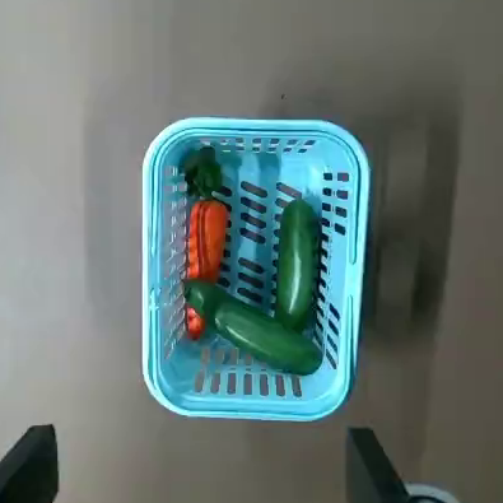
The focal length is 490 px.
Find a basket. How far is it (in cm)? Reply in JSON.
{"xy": [276, 162], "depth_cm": 57.2}
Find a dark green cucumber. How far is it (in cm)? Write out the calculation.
Pixel: (240, 324)
Endpoints: (185, 293), (318, 368)
Size in the image = sqrt((318 - 185)^2 + (368 - 293)^2) = 153 px
True size: about 16.5 cm
Distance from the camera = focal length * true size / size in the image = 490 * 16.5 / 153 = 52.8 cm
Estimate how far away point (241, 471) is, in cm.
64.2
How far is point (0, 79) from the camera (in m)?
0.567
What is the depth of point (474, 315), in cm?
59.6
